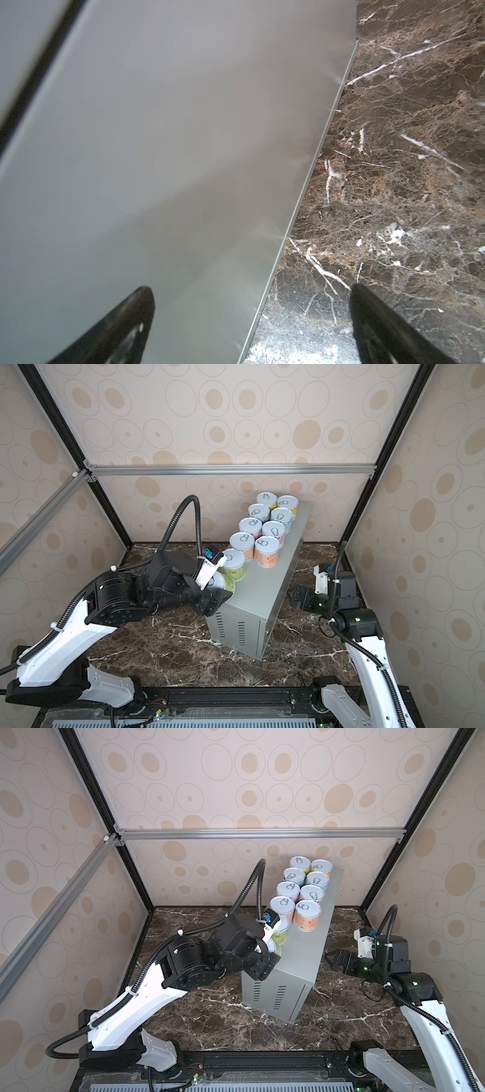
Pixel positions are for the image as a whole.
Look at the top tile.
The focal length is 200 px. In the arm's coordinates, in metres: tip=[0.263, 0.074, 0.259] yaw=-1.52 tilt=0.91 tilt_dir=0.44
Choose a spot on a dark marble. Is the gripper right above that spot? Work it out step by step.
Dark marble: at (432, 158)
Where the gripper would land: (320, 270)
Error right in the image ≈ 0.169 m
Error up in the image ≈ 0.141 m
Image right, in the arm's axes = (cos(yaw), sin(yaw)) = (cos(-1.52), sin(-1.52)) = (0.051, -0.999)
Image up, in the arm's axes = (-sin(yaw), cos(yaw)) = (0.999, 0.051)
Move = error right * image right + error up * image up = 0.169 * (0.051, -0.999) + 0.141 * (0.999, 0.051) = (0.149, -0.162) m
Target = tip + move = (0.263, 0.074) + (0.149, -0.162) = (0.412, -0.088) m
Length of the move = sqrt(0.149^2 + (-0.162)^2) = 0.220 m
Lined up (within 0.02 m)? 0.220 >= 0.02, so no
